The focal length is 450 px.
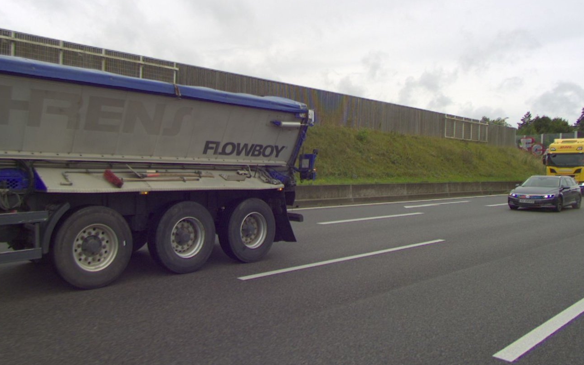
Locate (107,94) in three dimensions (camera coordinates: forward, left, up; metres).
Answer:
(5.75, 2.45, 1.12)

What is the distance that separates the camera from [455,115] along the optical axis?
48.0 metres

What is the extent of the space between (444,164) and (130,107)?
33.6 metres

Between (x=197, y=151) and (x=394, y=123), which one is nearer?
(x=197, y=151)

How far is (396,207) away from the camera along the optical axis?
62.2ft

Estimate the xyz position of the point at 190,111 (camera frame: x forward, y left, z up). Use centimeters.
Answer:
(674, 156, 104)

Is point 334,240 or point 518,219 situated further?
point 518,219

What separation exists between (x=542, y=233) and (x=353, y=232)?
181 inches

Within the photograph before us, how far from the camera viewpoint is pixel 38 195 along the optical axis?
5517 millimetres

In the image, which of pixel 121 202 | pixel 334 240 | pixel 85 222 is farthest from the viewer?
pixel 334 240

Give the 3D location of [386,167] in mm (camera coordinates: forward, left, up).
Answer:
(30863, -6214, 997)

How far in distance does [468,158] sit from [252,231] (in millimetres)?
37727

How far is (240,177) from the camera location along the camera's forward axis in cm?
753

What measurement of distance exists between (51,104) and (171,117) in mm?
1718

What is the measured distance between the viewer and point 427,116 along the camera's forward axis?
147ft

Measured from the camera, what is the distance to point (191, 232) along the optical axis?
6.64 metres

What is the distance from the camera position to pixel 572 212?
18.0 meters

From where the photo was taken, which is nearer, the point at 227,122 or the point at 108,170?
the point at 108,170

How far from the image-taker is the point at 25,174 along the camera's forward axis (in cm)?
545

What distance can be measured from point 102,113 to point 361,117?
3267cm

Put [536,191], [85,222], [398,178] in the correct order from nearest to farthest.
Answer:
[85,222], [536,191], [398,178]

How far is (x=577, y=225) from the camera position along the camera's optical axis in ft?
44.5

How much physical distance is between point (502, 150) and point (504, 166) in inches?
263
